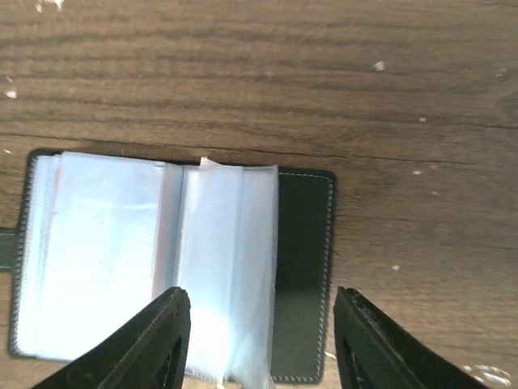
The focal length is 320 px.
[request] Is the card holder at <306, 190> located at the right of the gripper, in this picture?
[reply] yes
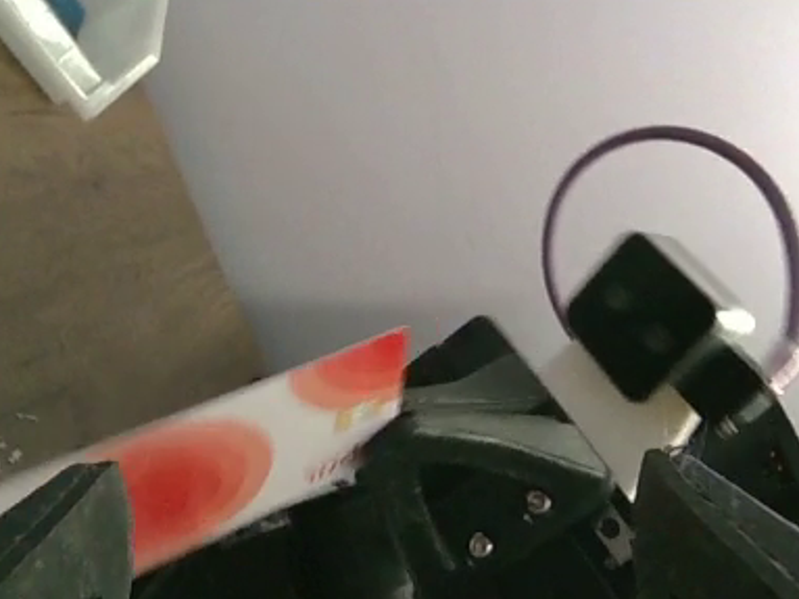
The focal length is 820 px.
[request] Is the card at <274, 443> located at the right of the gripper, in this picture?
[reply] no
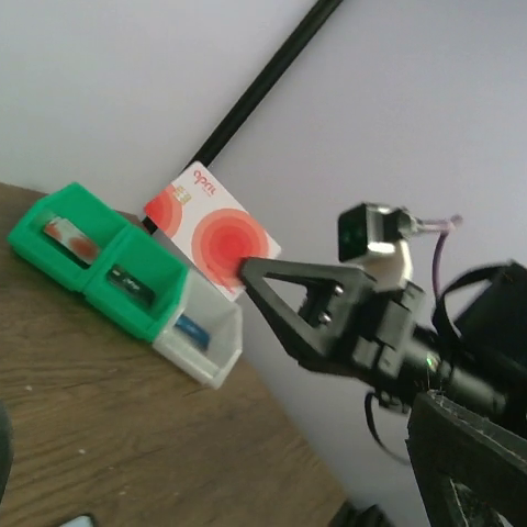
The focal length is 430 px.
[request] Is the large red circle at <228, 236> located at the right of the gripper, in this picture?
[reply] yes
